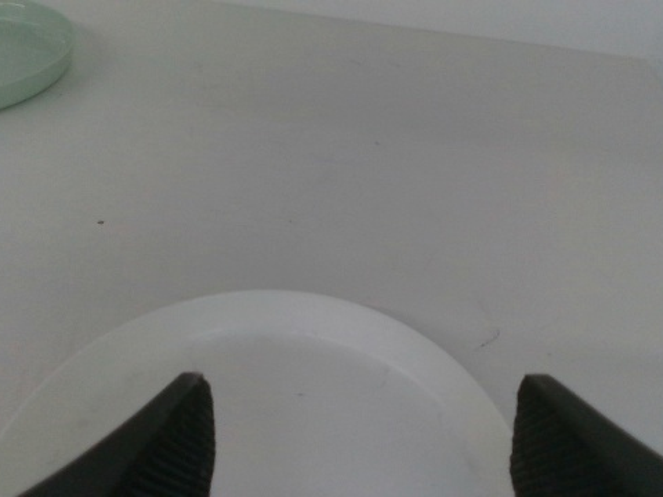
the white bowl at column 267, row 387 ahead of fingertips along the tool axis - 11.7 centimetres
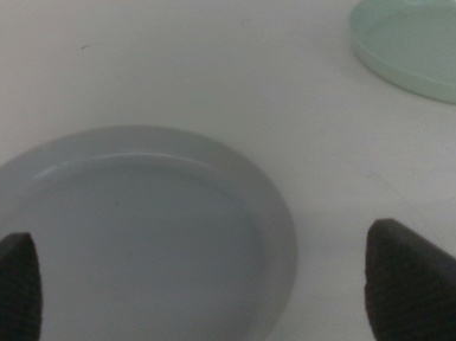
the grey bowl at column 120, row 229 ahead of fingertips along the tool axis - 16.1 centimetres
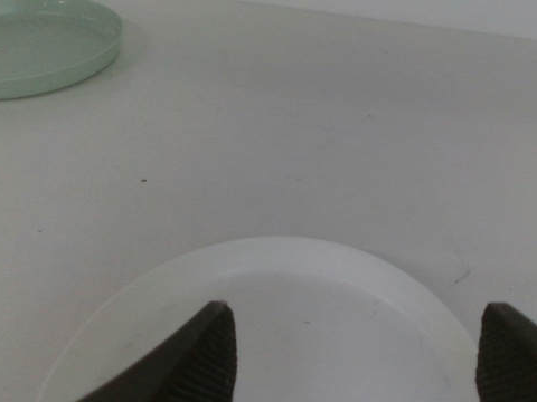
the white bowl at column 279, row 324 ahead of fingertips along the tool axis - 11.1 centimetres
